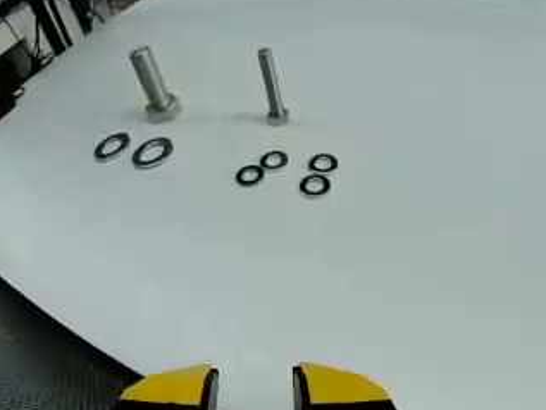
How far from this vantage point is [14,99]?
1.482ft

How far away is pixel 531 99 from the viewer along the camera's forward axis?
25.4cm

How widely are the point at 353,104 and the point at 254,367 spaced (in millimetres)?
212

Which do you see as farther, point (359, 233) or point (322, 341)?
point (359, 233)

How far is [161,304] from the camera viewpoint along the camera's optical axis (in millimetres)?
186

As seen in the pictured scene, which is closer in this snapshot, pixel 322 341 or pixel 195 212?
pixel 322 341

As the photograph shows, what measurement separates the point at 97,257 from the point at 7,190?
0.176m

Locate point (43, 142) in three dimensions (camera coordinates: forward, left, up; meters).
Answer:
(0.340, 0.252, 0.071)

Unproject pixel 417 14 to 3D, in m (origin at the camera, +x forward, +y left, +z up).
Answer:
(0.396, -0.192, 0.243)

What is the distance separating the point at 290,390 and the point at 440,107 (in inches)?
9.15

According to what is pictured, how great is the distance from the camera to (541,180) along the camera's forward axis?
0.196 metres

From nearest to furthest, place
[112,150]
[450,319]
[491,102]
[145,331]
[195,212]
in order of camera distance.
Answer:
[450,319] → [145,331] → [195,212] → [491,102] → [112,150]

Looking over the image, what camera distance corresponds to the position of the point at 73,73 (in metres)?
0.470

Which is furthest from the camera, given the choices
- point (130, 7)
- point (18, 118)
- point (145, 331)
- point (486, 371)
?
point (130, 7)

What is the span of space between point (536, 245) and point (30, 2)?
1.029 meters

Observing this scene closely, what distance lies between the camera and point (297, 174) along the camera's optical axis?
23.6 centimetres

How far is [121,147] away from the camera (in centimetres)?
29.4

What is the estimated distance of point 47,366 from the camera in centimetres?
16.8

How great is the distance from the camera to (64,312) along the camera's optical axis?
18.9 cm

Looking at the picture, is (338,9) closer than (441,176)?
No

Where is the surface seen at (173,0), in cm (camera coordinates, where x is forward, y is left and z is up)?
(63.3, 19.4, 41.7)

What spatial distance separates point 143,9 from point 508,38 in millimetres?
663

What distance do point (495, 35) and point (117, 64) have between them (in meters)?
0.492
